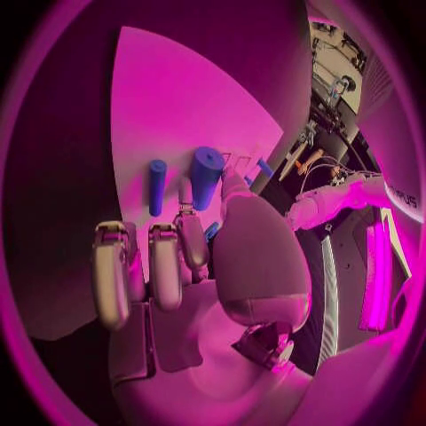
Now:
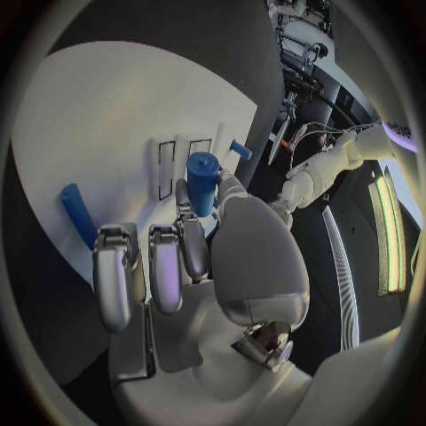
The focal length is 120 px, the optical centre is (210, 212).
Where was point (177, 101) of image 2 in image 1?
[236, 122]
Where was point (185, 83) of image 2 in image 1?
[244, 110]
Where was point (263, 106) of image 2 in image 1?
[286, 128]
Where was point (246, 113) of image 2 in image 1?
[274, 136]
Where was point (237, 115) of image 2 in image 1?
[267, 138]
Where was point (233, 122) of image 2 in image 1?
[264, 142]
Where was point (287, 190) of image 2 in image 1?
[293, 210]
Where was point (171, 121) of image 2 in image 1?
[229, 135]
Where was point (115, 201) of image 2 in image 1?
[176, 181]
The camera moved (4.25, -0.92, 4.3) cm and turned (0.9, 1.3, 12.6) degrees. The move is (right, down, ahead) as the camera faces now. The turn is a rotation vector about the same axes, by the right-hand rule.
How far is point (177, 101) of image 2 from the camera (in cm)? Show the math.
Same point in image 1: (236, 122)
Lens distortion: too large to triangulate
Estimated depth ≈ 9.7 cm
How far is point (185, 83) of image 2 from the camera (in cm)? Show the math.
Same point in image 1: (244, 110)
Lens distortion: too large to triangulate
Estimated depth ≈ 9.1 cm
